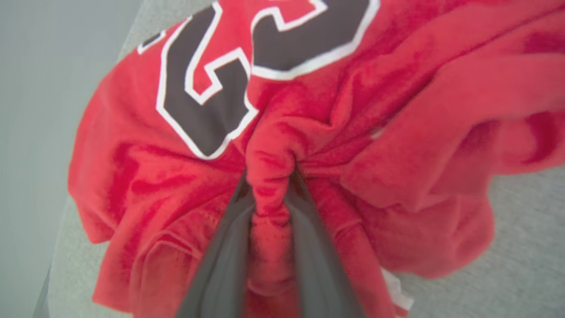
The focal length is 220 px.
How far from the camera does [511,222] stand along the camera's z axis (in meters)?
0.095

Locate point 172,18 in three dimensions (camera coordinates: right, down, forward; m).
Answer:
(-0.070, -0.086, 0.136)

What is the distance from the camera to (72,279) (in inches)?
6.39

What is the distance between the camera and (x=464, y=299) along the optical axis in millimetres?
96

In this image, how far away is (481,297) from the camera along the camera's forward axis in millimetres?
95

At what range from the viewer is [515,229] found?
3.71 inches

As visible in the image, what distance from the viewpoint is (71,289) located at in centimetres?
16.2

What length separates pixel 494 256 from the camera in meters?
0.095

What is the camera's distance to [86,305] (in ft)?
0.514

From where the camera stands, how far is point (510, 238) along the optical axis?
9.4cm
